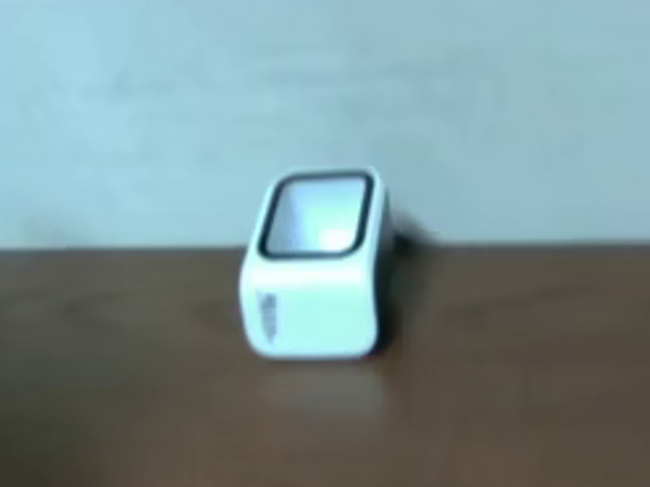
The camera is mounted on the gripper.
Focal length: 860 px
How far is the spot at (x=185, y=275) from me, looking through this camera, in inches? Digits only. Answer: 27.8
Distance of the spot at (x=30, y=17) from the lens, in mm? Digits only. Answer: 711
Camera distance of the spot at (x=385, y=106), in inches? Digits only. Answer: 25.5
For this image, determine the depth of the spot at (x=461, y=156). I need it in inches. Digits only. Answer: 25.5
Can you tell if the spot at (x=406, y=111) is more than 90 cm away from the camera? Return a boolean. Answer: false
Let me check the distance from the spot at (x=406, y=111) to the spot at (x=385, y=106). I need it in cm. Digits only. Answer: 1.7
